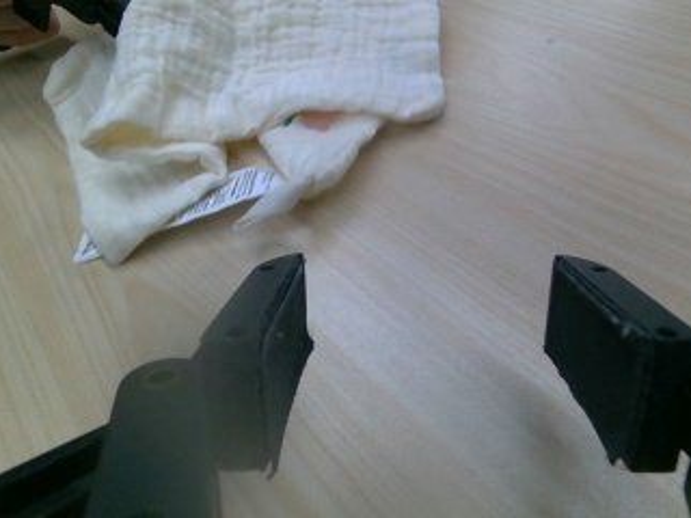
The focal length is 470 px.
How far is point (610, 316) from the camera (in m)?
0.077
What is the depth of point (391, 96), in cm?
21.0
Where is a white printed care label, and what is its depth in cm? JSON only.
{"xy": [251, 182], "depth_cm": 19.3}
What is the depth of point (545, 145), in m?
0.180
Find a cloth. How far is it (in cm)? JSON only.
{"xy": [212, 70], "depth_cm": 22.3}
